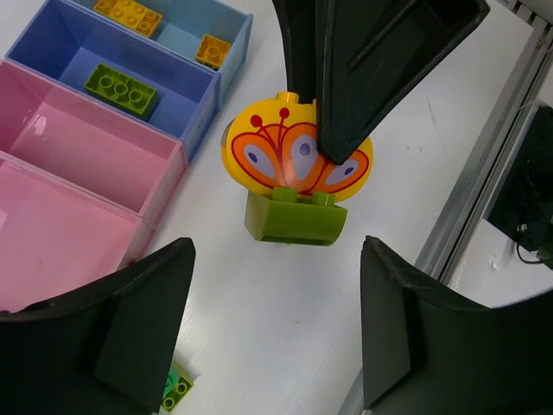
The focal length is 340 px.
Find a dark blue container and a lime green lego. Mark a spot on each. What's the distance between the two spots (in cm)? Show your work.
Dark blue container: at (66, 41), depth ≈ 34.3 cm
Lime green lego: at (110, 86), depth ≈ 34.5 cm
Offset across the image ≈ 6.4 cm
Depth offset = 34.5 - 34.3 = 0.2 cm
Distance = √(offset across the image² + depth offset²) = √(6.4² + 0.2²) = 6.4 cm
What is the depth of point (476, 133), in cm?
44.4
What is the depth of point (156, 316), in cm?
10.9
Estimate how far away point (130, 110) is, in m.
0.344
